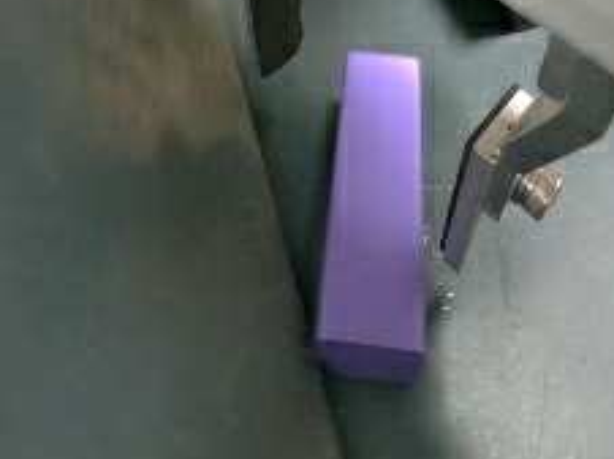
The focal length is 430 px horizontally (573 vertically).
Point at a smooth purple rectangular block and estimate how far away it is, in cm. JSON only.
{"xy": [370, 321], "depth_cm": 12.7}
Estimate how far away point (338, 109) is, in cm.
19.5
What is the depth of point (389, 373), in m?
0.13
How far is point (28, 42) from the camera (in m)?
0.11
